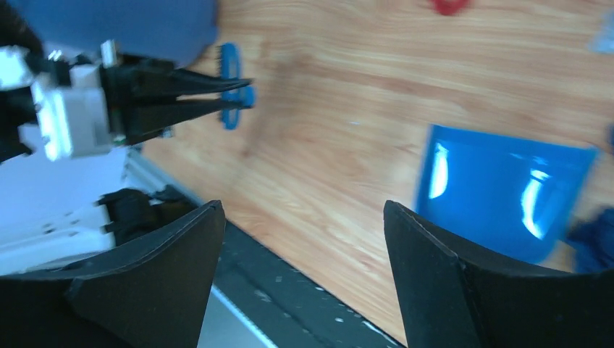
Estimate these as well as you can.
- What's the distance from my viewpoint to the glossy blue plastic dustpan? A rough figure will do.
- 28 cm
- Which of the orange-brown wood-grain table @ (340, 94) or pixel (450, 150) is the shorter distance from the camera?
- Pixel (450, 150)
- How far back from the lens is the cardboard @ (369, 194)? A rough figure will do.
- Cardboard not found
